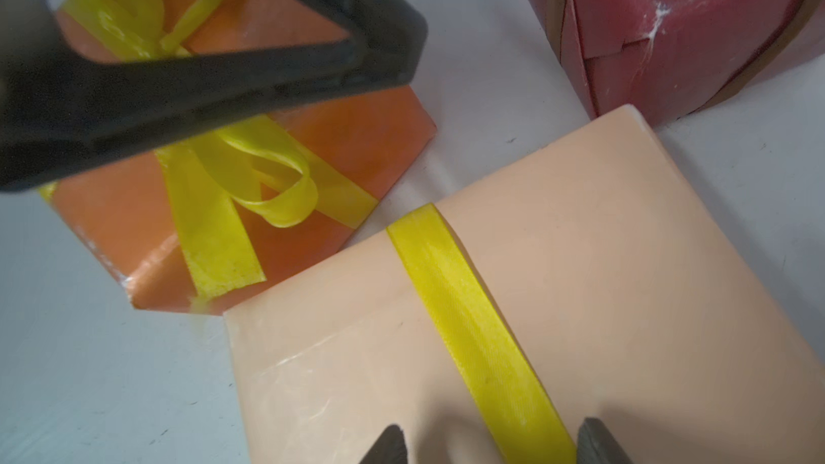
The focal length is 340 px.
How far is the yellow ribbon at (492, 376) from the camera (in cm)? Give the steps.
Real size: about 2.0 cm
Edge pixels: (468, 389), (526, 359)
Size in pixels = sqrt((526 - 468)^2 + (389 - 359)^2) = 65 px
Depth = focal length * real size / size in pixels = 340 * 2.0 / 65 = 10.5 cm
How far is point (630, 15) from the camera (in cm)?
12.5
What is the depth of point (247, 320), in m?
0.126
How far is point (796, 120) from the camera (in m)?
0.185
